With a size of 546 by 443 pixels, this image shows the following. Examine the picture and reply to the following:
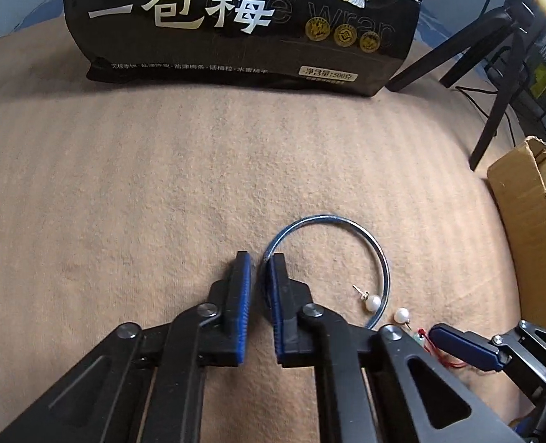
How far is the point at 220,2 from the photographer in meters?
0.102

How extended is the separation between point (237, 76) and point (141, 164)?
8.8cm

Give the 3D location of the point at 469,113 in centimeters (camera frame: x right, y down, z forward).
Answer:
(25.6, -12.8, 23.6)

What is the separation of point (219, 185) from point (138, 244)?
2.03 inches

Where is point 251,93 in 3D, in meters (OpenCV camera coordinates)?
(-0.014, -0.087, 0.159)

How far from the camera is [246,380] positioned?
103 mm

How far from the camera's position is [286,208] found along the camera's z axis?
0.445 ft

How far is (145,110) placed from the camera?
0.137 meters

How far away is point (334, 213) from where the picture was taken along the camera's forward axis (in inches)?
5.56

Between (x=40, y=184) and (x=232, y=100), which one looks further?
(x=232, y=100)

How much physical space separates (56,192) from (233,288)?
115 millimetres

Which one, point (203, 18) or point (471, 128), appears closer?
point (203, 18)

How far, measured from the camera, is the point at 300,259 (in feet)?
0.421

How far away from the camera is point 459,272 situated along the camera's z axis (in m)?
0.148

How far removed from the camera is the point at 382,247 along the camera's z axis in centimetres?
14.1

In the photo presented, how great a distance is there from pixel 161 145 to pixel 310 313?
117 millimetres

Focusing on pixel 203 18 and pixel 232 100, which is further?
pixel 232 100

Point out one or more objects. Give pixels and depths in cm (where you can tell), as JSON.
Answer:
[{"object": "black snack bag", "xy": [248, 7], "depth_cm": 10.8}, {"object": "blue bangle", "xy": [341, 221]}]
